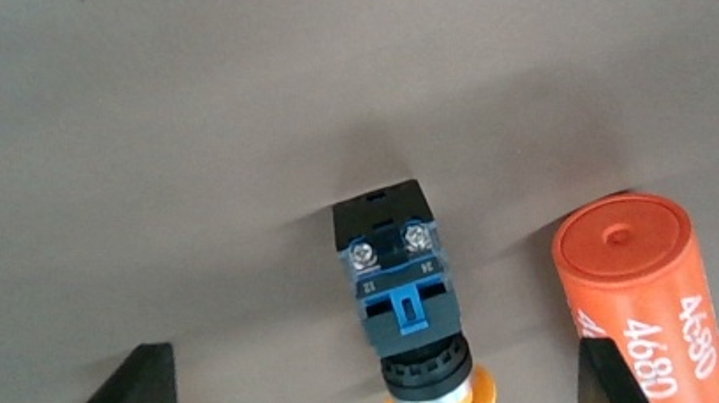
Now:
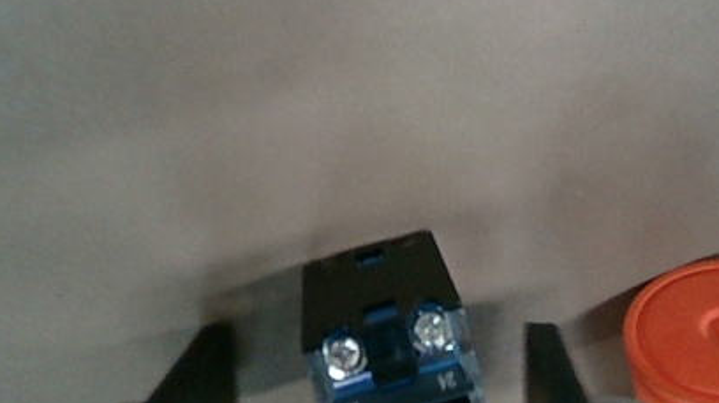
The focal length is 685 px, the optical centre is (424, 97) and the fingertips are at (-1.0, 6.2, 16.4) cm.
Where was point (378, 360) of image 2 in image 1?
[383, 254]
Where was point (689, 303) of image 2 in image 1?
[596, 224]
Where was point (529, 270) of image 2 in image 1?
[486, 204]
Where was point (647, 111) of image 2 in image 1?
[561, 93]
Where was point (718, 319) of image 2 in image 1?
[613, 232]
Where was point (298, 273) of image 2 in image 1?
[330, 209]
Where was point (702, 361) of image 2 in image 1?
[600, 257]
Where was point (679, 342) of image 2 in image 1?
[587, 248]
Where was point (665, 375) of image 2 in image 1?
[577, 268]
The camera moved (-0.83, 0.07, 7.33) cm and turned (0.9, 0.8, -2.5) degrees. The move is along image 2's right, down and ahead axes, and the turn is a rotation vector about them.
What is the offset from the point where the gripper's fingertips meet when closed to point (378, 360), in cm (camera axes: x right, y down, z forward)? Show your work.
Same point in image 1: (383, 254)
Lens distortion: small
Corrected for the turn = (383, 254) rotated by (-0.9, -0.8, 2.5) degrees = (366, 263)
Shift in y = 263 - 360 = -97 px
Pixels from centre = 263 - 97 = 166 px
Depth = (focal length * move down - pixels from centre * move ahead) / shift = (685 * 0.07 - 166 * 7.33) / (-97) = (47.95 - 1216.78) / (-97) = -1168.83 / (-97) = 12.0 cm
Right of the camera = (x - centre x) * depth / focal length = (378 - 424) * 12.0 / 685 = -0.8 cm
Down from the camera = (y - centre y) * depth / focal length = (360 - 97) * 12.0 / 685 = 4.6 cm
From the fingertips = (right, down, depth) - fingertips = (-0.8, 4.6, 12.0) - (-1.0, 6.2, 16.4) = (0.2, -1.6, -4.4) cm
Would closing now pinch that exact spot? no
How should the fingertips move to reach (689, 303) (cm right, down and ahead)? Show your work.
Same point in image 1: (596, 224)
Lens distortion: small
Corrected for the turn = (596, 224) rotated by (-0.9, -0.8, 2.5) degrees = (580, 242)
Shift in x = 580 - 689 = -109 px
Pixels from centre = 580 - 424 = 156 px
Depth = (focal length * move right - pixels from centre * move ahead) / shift = (685 * (-0.83) - 156 * 7.33) / (-109) = (-568.55 - 1143.48) / (-109) = -1712.03 / (-109) = 15.7 cm
Right of the camera = (x - centre x) * depth / focal length = (689 - 424) * 15.7 / 685 = 6.1 cm
Down from the camera = (y - centre y) * depth / focal length = (303 - 97) * 15.7 / 685 = 4.7 cm
From the fingertips = (right, down, depth) - fingertips = (6.1, 4.7, 15.7) - (-1.0, 6.2, 16.4) = (7.1, -1.5, -0.7) cm
Would closing now pinch that exact spot? no
